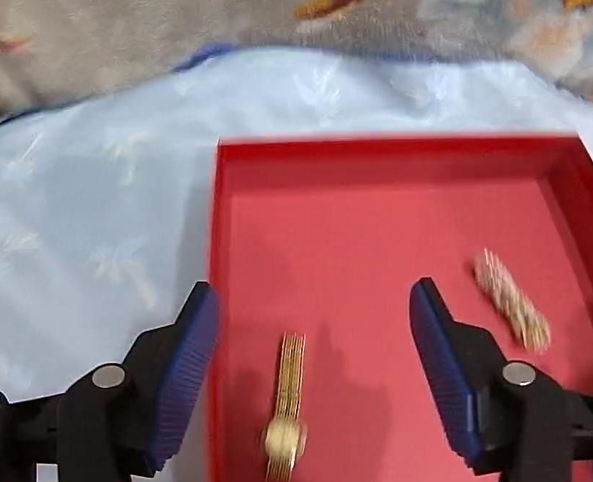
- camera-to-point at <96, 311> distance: 248 mm
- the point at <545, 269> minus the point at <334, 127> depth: -61 mm
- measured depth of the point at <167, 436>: 78 mm
